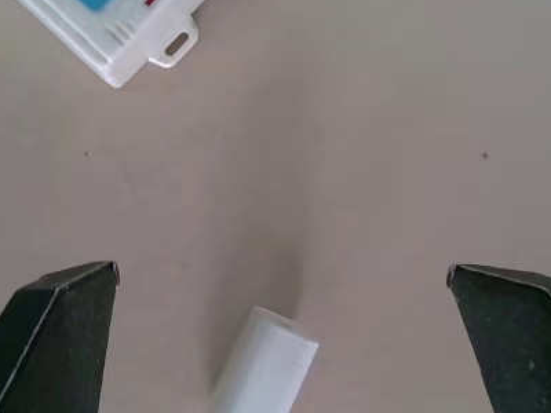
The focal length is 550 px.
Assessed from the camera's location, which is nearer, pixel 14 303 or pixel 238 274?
pixel 14 303

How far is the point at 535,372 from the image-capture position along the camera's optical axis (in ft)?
0.258

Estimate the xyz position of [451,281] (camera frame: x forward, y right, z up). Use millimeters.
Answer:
(109, 34, -15)

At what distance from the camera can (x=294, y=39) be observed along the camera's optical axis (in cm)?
23.7

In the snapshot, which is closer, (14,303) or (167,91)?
(14,303)

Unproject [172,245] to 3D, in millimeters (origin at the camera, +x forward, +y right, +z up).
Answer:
(224, -43, -16)

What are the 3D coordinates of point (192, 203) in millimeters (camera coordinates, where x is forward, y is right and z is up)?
(226, -35, 1)

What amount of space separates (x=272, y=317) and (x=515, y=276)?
145 millimetres

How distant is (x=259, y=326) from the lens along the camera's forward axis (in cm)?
20.7

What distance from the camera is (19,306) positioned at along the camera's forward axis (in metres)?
0.070

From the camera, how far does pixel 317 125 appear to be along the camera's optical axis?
0.237 meters

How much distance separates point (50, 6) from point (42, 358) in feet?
0.508

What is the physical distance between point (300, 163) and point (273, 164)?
0.012 metres

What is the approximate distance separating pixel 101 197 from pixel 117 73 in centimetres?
5.2

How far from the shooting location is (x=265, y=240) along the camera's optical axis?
9.09 inches

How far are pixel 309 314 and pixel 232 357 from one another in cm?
3.7

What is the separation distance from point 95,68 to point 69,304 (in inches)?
5.28

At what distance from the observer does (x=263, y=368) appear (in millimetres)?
199

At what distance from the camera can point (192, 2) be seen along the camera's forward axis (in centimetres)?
20.4

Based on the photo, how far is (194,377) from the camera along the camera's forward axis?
0.222 metres
